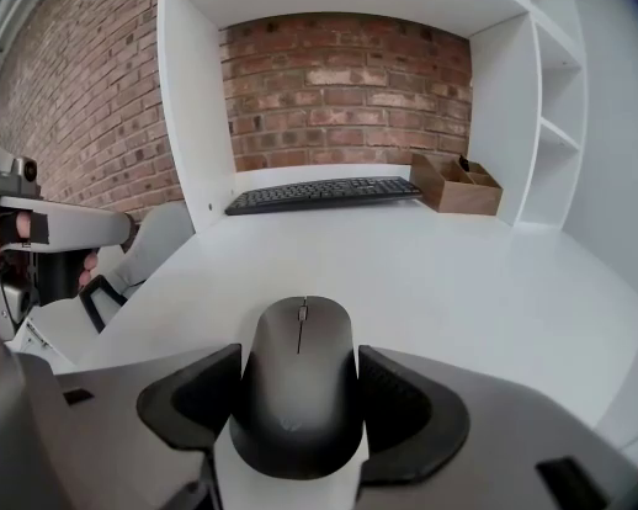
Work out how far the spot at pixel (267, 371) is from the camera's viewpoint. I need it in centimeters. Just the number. 7.7
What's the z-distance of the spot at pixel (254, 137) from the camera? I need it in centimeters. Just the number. 49.2
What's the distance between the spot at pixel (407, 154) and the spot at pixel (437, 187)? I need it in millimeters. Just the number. 235
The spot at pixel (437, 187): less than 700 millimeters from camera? yes
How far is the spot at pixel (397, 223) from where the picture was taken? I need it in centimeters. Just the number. 33.5
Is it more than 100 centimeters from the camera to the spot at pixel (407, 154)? no
